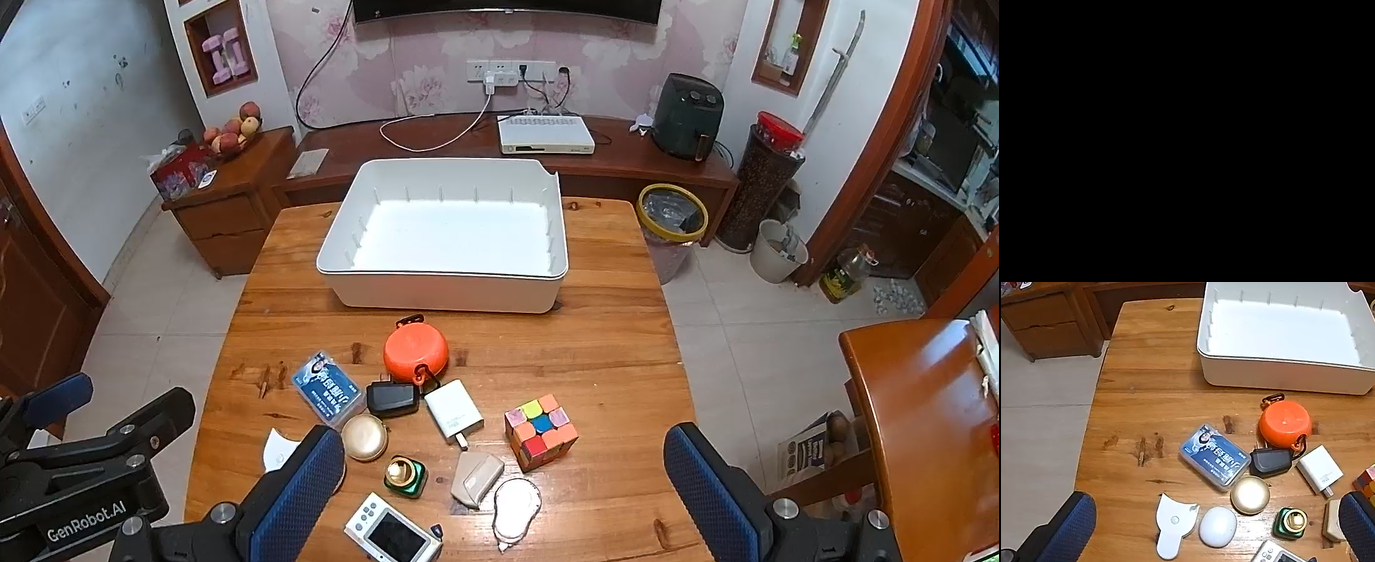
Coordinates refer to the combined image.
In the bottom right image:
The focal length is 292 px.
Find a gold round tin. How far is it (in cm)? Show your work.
Pixel: (1250, 494)
Edges: (1236, 510), (1264, 481)
Span in the image = sqrt((1264 - 1236)^2 + (510 - 481)^2) = 40 px
True span ≈ 5.4 cm
Depth = focal length * true span / span in the image = 292 * 5.4 / 40 = 39.4 cm
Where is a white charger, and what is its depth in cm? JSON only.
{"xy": [1319, 468], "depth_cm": 38.0}
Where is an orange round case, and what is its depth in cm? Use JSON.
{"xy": [1285, 425], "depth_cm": 39.4}
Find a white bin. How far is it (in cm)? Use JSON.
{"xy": [1291, 331], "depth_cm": 54.3}
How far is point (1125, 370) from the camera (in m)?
0.50
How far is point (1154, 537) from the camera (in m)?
0.36
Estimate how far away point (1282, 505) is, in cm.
38.2
